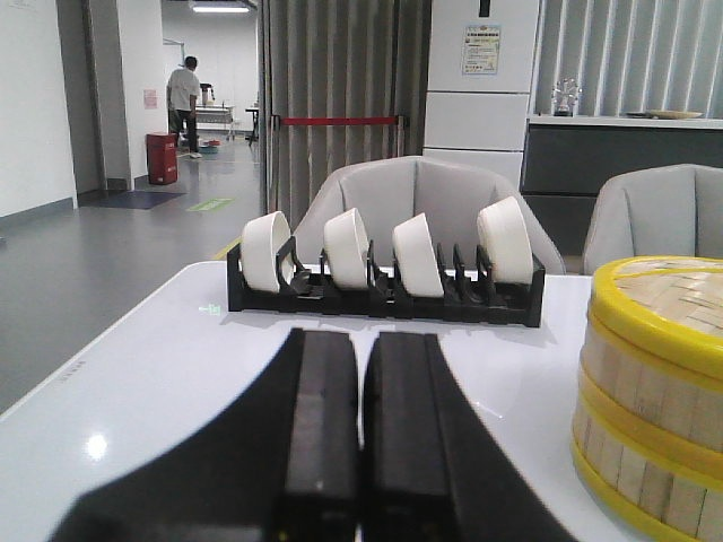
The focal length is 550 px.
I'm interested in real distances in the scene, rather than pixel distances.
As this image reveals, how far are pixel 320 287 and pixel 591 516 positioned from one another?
0.48 metres

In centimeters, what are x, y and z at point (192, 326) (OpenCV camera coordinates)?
(-20.5, 9.8, 66.9)

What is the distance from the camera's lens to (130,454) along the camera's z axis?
433 millimetres

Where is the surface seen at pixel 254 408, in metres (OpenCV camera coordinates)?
(-0.016, 0.025, 0.085)

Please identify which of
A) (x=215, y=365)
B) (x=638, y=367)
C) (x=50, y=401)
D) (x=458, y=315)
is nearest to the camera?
(x=638, y=367)

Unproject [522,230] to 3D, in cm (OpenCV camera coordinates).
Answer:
(19.8, -1.9, 68.8)

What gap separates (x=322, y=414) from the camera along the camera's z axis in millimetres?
86

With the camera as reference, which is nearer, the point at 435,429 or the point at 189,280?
the point at 435,429

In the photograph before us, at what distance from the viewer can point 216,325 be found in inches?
26.58

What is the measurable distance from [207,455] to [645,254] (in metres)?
1.09

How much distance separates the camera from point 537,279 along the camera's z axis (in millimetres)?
689

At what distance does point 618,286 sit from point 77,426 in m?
0.45

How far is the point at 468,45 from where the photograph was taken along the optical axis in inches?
79.30

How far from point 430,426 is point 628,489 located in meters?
0.36

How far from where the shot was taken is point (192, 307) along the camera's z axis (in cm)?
72.8

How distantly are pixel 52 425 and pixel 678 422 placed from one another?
47.2cm

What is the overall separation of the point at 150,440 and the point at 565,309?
55.7 centimetres

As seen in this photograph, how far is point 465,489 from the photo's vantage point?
73 millimetres

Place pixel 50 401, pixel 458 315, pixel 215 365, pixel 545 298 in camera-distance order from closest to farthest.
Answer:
1. pixel 50 401
2. pixel 215 365
3. pixel 458 315
4. pixel 545 298

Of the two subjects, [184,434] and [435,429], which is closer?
[435,429]

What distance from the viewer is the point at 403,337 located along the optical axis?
11.0 centimetres

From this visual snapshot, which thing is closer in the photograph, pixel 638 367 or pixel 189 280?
pixel 638 367

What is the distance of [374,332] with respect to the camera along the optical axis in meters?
0.67
